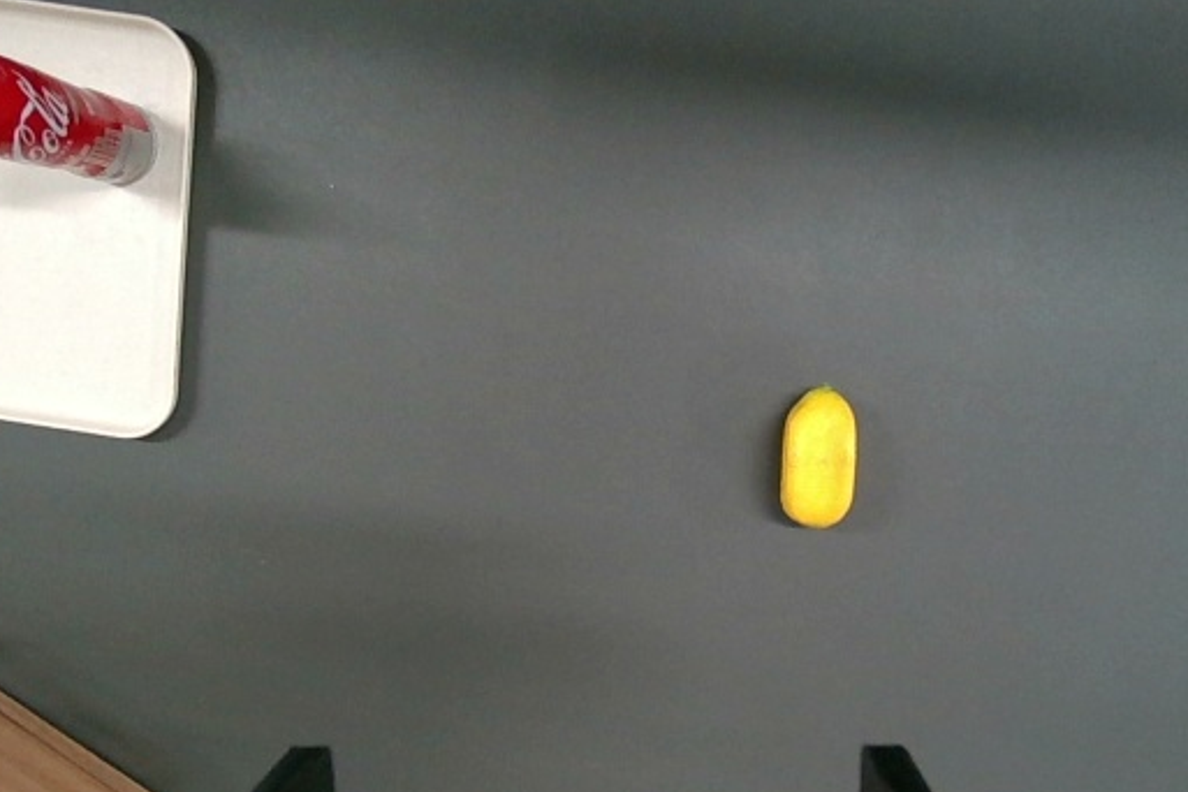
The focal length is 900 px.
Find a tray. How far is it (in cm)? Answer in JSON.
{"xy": [31, 292], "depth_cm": 58.6}
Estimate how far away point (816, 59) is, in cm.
55.2
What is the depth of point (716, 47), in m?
0.553
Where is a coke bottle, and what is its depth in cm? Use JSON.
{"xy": [19, 112], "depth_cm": 46.0}
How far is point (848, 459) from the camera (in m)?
0.545
